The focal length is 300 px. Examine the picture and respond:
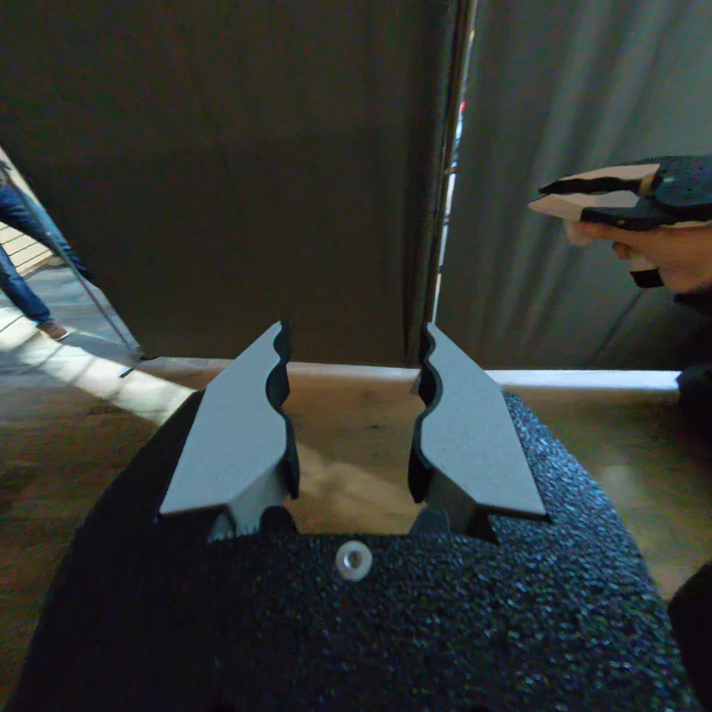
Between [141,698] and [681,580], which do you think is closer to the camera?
[141,698]

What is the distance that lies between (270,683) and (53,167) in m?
1.855

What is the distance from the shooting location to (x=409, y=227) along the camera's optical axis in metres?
1.051

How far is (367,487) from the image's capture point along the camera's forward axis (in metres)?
1.220

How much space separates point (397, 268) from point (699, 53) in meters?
0.885

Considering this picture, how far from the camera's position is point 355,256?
3.865 ft

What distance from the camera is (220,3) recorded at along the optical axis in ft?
2.464

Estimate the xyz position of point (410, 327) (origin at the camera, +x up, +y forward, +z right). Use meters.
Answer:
(0.132, 1.385, 0.254)

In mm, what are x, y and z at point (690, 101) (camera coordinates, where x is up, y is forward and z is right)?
(654, 767, 858)

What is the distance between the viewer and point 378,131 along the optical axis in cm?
87.0

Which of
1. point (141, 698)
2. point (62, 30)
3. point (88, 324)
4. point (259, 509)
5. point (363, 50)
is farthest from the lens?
point (88, 324)

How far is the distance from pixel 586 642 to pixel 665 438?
1.814 m

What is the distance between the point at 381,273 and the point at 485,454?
3.931 feet

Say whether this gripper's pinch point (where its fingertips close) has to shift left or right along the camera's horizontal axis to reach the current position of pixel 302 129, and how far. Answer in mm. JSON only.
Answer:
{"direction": "left", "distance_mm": 165}

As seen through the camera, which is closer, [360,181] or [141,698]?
[141,698]

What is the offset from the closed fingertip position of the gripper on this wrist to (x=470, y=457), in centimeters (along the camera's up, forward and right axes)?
(-3.9, -8.1, 2.8)

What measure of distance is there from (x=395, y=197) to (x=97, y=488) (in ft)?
5.640

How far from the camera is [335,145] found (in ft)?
3.023

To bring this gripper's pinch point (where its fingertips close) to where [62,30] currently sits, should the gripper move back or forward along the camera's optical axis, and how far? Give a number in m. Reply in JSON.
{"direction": "forward", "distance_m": 0.722}

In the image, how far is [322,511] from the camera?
1.166 metres

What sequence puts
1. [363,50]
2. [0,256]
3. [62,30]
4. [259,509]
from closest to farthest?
[259,509] → [363,50] → [62,30] → [0,256]

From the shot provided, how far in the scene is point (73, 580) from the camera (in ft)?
0.167

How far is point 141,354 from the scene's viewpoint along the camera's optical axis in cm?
190.9

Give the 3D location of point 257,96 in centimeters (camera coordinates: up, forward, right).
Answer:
(75.9, 87.6, -28.9)

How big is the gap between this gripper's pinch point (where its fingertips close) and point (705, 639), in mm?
420

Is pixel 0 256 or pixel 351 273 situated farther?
pixel 0 256

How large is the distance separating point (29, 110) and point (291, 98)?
1016mm
